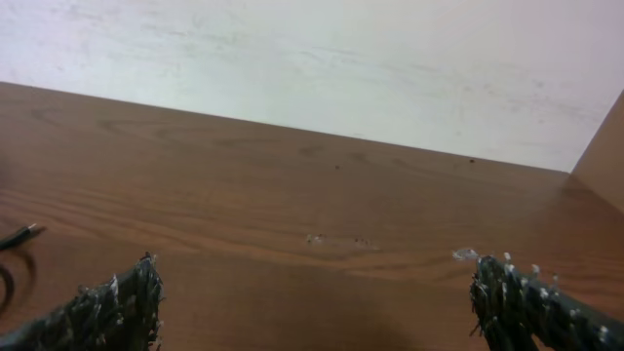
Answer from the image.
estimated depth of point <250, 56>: 54 centimeters.
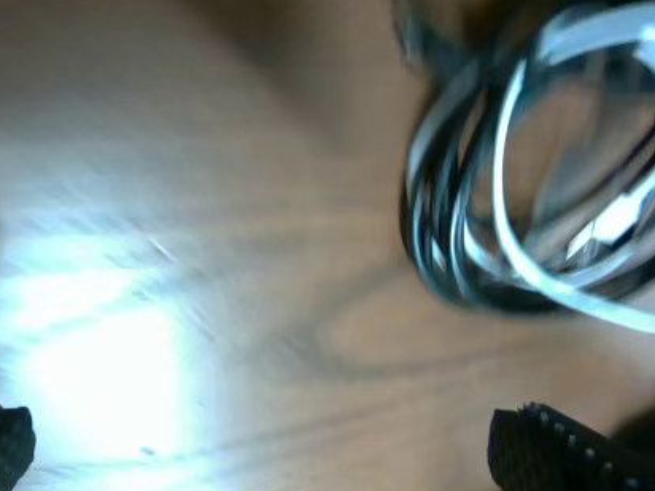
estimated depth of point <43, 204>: 11 centimeters.
